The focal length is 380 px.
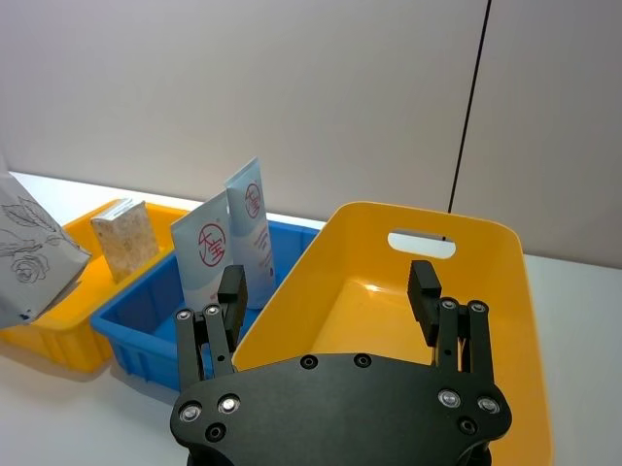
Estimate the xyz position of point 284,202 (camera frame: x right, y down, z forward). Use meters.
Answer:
(-0.051, -0.051, 0.680)

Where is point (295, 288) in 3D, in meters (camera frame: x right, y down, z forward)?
(-0.015, 0.053, 0.349)

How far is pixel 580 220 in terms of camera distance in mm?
546

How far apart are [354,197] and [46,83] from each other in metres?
0.62

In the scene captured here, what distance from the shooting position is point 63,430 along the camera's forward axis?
1.103 feet

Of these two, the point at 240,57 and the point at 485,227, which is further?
the point at 240,57

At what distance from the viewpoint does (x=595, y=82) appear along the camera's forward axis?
1.506 feet

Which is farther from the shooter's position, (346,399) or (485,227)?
(485,227)

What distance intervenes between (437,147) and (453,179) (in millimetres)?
56

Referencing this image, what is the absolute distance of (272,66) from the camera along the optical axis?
565mm

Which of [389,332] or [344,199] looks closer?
[389,332]

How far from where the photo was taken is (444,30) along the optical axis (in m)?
0.48

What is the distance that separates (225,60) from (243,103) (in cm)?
6.7

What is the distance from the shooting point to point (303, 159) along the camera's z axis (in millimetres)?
628

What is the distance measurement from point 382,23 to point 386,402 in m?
0.51

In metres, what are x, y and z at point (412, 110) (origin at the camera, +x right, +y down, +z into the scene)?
(0.142, -0.172, 0.541)

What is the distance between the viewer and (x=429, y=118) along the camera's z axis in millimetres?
540

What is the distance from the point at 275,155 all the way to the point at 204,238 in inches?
13.60

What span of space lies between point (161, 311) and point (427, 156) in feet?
1.39

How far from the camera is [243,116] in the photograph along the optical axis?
0.62 m

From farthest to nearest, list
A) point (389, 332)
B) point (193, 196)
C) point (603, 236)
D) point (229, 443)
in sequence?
point (193, 196), point (603, 236), point (389, 332), point (229, 443)

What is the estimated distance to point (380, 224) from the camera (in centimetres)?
46.3

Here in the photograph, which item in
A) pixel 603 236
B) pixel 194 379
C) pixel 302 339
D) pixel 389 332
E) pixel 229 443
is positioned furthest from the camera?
pixel 603 236
